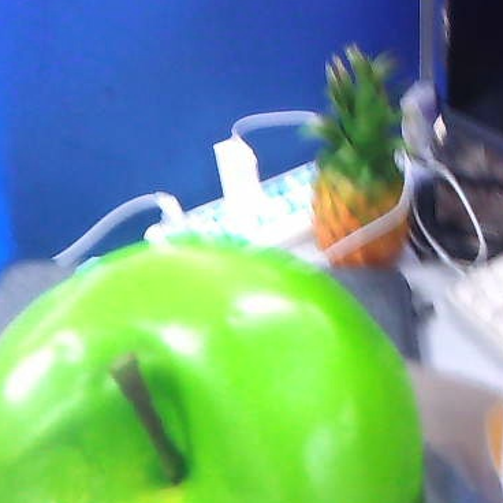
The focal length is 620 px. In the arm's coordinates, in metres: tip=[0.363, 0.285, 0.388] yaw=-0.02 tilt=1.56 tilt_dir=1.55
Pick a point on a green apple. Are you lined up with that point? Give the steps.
Green apple: at (189, 414)
Spot straight below the gripper: (186, 454)
Error right in the image ≈ 0.004 m
Error up in the image ≈ -0.006 m (measured parallel to the ground, though from here the point appears above the landing spot)
Image right, in the arm's axes = (cos(yaw), sin(yaw)) = (cos(-0.02), sin(-0.02)) = (1.000, -0.020)
Image up, in the arm's axes = (-sin(yaw), cos(yaw)) = (0.020, 1.000)
Move = error right × image right + error up × image up = 0.004 × (1.000, -0.020) + (-0.006) × (0.020, 1.000) = (0.004, -0.006) m
Goal = tip + move = (0.363, 0.285) + (0.004, -0.006) = (0.367, 0.279) m
Length of the move = √(0.004² + (-0.006)²) = 0.007 m
Lined up (within 0.02 m)? 0.007 < 0.02, so yes
